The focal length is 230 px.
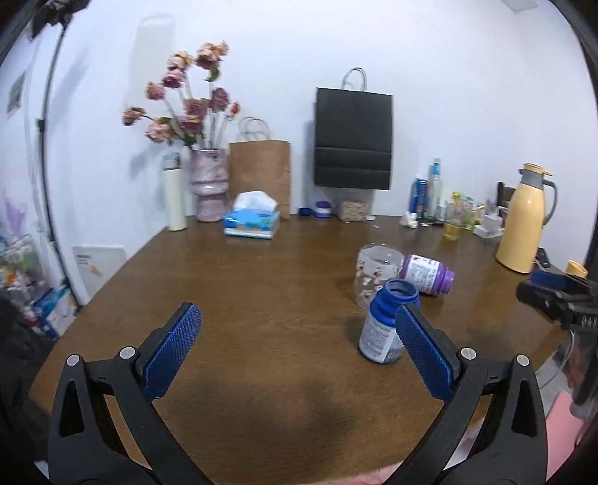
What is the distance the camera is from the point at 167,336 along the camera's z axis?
0.073 m

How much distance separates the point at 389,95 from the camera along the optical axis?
1.935ft

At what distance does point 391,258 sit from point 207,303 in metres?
0.294

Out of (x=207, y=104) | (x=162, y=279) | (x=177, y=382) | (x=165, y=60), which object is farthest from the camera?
(x=165, y=60)

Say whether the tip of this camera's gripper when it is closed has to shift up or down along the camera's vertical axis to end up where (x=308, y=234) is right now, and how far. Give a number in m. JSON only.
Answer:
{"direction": "up", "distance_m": 0.045}

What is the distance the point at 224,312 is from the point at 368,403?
241 millimetres

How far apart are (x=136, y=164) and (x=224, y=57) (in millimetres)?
524

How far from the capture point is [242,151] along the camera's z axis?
709mm

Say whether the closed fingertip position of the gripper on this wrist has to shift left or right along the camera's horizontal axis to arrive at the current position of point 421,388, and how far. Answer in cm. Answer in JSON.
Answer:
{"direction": "right", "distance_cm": 14.6}

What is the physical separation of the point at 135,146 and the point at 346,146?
0.781m

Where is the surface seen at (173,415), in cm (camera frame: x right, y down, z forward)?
(-12.6, 18.2, 15.8)

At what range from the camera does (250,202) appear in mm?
629

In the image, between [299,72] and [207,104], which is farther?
[299,72]

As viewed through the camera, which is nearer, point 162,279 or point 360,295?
point 360,295

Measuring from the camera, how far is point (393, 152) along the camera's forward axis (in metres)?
0.791

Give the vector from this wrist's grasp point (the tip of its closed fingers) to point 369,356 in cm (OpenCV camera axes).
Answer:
(9.0, 11.1, 11.5)

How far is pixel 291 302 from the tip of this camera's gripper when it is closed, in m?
0.240

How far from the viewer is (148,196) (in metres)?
0.763

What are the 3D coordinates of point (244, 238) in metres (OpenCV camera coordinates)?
(-0.138, 0.002, 0.599)

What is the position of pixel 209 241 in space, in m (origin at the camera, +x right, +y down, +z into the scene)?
(-0.227, 0.008, 0.573)

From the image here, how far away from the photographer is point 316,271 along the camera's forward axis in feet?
1.508

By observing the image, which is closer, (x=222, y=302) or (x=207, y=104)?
(x=222, y=302)

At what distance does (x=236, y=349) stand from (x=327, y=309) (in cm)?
15.4

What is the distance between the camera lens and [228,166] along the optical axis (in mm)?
711

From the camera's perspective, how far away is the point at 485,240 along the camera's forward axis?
670mm

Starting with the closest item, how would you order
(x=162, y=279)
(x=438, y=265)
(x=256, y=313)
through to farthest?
(x=256, y=313) → (x=438, y=265) → (x=162, y=279)

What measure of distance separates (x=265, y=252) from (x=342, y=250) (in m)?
0.186
